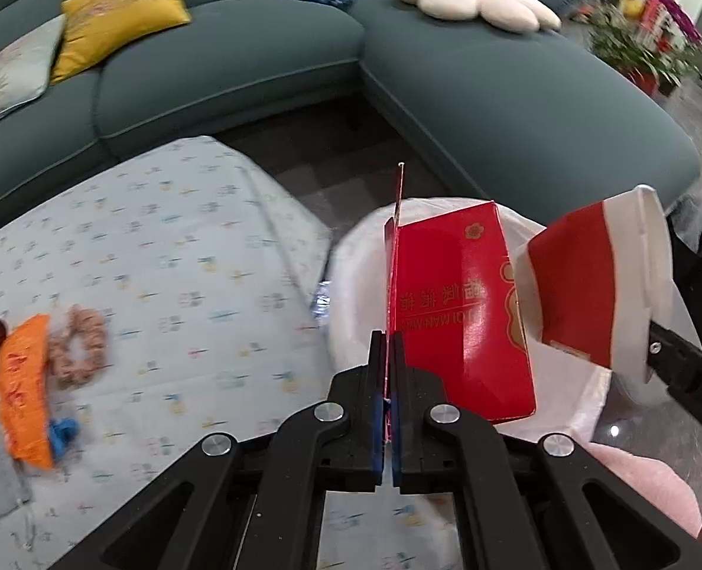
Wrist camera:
Can you see the cup?
Answer:
Yes
Who's closer to the camera, the patterned tablecloth at (150, 247) or the surface at (358, 485)?
Answer:
The surface at (358, 485)
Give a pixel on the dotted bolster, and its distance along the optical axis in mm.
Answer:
No dotted bolster in view, so I can't say.
how far away is the teal sofa at (269, 40) from the camera in this shot
Give it in mm.
Answer:
About 703 millimetres
Need depth of the white-lined bin at (351, 288) from the camera. Give it in mm.
Answer:
About 274 millimetres
